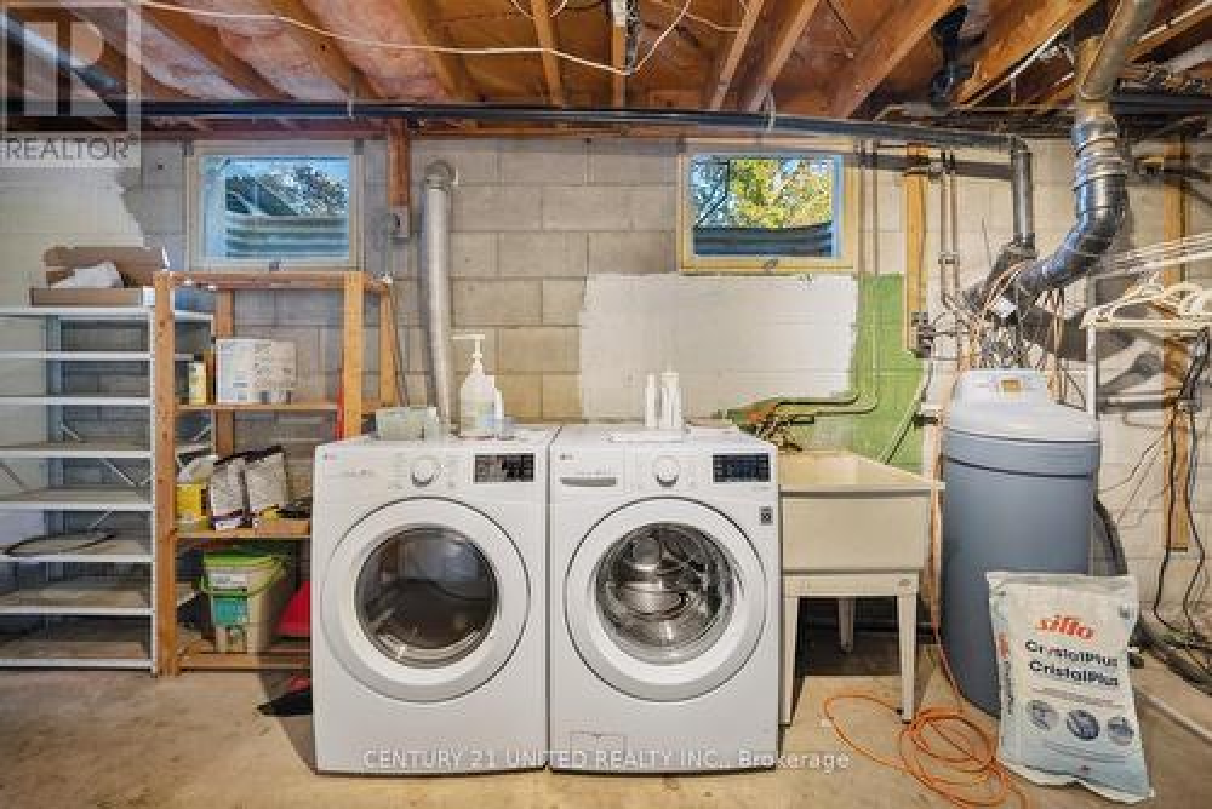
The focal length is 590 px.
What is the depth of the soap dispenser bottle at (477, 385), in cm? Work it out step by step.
Edges: (474, 332), (480, 437)
Real size ≈ 33.2 cm
Apparent size = sqrt((480 - 474)^2 + (437 - 332)^2) = 105 px
Depth = focal length * real size / apparent size = 590 * 33.2 / 105 = 186.6 cm
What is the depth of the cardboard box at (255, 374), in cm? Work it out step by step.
Edges: (215, 370), (296, 370)
Real size ≈ 30.0 cm
Apparent size = 296 - 215 = 81 px
Depth = focal length * real size / apparent size = 590 * 30.0 / 81 = 218.5 cm
